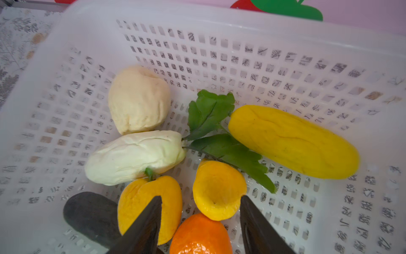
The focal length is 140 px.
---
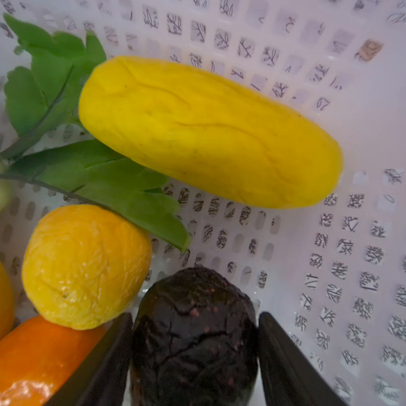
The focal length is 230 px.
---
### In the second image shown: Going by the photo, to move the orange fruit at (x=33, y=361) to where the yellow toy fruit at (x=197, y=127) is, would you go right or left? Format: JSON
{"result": "right"}

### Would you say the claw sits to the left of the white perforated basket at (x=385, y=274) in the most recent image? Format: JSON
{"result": true}

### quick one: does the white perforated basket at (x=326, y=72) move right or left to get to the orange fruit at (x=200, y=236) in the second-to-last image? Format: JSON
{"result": "left"}

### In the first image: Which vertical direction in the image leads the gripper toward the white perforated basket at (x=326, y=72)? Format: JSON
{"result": "up"}

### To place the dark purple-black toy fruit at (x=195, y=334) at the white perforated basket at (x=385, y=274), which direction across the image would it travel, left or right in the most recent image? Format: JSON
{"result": "right"}

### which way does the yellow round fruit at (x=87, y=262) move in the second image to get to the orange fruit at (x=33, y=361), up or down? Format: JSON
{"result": "down"}

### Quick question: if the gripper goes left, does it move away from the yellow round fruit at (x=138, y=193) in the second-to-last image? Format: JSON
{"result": false}

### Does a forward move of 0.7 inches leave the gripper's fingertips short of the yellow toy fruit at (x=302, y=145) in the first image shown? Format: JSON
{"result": true}

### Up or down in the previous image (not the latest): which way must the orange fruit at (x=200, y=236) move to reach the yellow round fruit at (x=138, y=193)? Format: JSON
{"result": "up"}

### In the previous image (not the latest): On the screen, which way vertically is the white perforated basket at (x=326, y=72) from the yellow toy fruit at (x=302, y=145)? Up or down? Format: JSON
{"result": "up"}

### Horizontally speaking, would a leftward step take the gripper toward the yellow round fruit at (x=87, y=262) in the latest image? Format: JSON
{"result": true}

